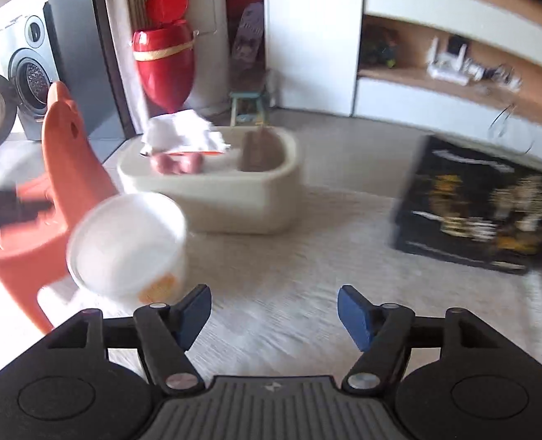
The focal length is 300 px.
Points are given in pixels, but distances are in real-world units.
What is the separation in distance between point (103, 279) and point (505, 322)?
0.502 meters

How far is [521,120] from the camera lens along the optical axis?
45.68 inches

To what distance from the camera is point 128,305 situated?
0.940ft

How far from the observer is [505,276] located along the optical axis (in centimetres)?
34.8

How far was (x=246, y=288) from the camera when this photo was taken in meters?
0.364

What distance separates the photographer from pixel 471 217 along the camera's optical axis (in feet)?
1.063

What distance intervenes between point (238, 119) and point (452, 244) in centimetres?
117.5

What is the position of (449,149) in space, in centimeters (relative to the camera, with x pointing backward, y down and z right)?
(-29.3, -7.7, 19.7)

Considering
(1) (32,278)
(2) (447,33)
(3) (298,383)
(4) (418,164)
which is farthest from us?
(2) (447,33)

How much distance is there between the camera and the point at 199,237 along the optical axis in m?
0.423

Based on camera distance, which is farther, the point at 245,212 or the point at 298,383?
the point at 245,212

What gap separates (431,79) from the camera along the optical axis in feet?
4.408

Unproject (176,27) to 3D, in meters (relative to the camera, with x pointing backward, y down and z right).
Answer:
(-1.017, -0.770, -0.377)

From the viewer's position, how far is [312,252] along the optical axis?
15.79 inches

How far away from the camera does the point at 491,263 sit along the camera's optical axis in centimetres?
34.0

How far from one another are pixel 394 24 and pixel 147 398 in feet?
5.865

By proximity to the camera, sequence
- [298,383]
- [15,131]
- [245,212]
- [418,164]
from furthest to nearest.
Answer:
1. [15,131]
2. [245,212]
3. [418,164]
4. [298,383]

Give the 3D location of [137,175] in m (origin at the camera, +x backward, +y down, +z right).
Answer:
(-0.358, -0.055, -0.167)

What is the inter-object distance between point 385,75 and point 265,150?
49.40 inches

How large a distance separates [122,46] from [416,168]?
132.7cm

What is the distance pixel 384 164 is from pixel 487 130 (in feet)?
2.348

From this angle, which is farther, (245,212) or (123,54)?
(123,54)

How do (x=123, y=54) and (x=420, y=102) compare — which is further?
(x=420, y=102)
